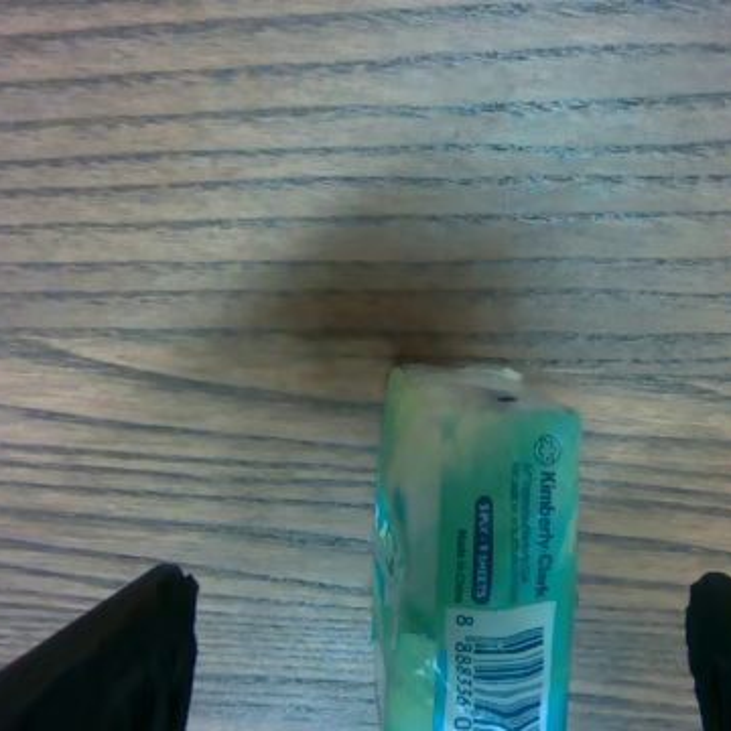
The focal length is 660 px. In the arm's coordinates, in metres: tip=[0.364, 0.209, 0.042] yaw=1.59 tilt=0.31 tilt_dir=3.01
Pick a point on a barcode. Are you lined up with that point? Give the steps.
Barcode: pixel (498, 652)
Spot straight below the gripper: (458, 604)
Gap right in the picture ≈ 0.004 m
Gap up in the picture ≈ 0.002 m
Picture right, in the arm's axes = (cos(yaw), sin(yaw)) = (cos(1.59), sin(1.59)) = (-0.019, 1.000)
Picture up, in the arm's axes = (-sin(yaw), cos(yaw)) = (-1.000, -0.019)
Move = gap right · picture right + gap up · picture up = 0.004 · (-0.019, 1.000) + 0.002 · (-1.000, -0.019) = (-0.002, 0.004) m
Goal = tip + move = (0.364, 0.209) + (-0.002, 0.004) = (0.362, 0.213) m
Distance to move = √((-0.002)² + 0.004²) = 0.004 m
Lined up (within 0.02 m)? 0.004 < 0.02, so yes
